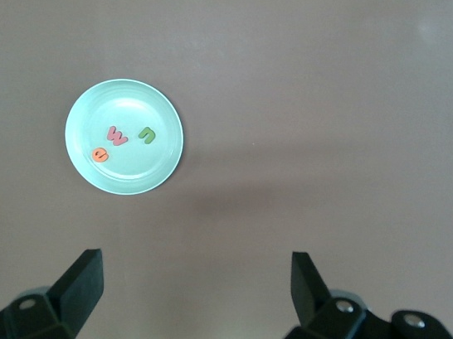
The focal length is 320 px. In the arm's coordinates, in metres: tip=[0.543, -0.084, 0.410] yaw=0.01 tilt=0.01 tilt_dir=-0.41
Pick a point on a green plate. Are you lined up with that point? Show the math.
Green plate: pixel (137, 173)
Going straight down, the gripper lands at: (209, 147)
Error right in the picture ≈ -0.130 m
Error up in the picture ≈ -0.047 m
Picture right, in the arm's axes = (cos(yaw), sin(yaw)) = (cos(0.01), sin(0.01)) = (1.000, 0.010)
Picture up, in the arm's axes = (-sin(yaw), cos(yaw)) = (-0.010, 1.000)
Move = error right × picture right + error up × picture up = -0.130 × (1.000, 0.010) + (-0.047) × (-0.010, 1.000) = (-0.130, -0.048) m
New position = tip + move = (0.543, -0.084) + (-0.130, -0.048) = (0.413, -0.132) m
Distance to move = √((-0.130)² + (-0.048)²) = 0.139 m
Lined up (within 0.02 m)? 0.139 ≥ 0.02, so no
